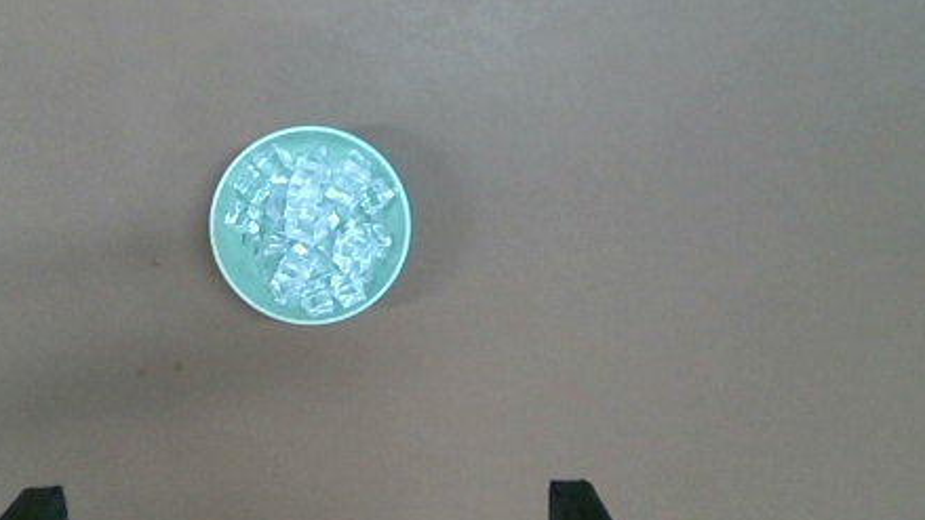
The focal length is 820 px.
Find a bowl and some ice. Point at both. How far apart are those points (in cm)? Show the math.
Bowl: at (224, 255), depth ≈ 55.8 cm
Ice: at (312, 220), depth ≈ 56.2 cm
Difference across the image ≈ 6.5 cm
Depth difference = 56.2 - 55.8 = 0.4 cm
Straight-line distance = √(difference across the image² + depth difference²) = √(6.5² + 0.4²) = 6.5 cm
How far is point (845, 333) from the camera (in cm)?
61.6
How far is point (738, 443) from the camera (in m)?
0.62
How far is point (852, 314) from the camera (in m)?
0.61
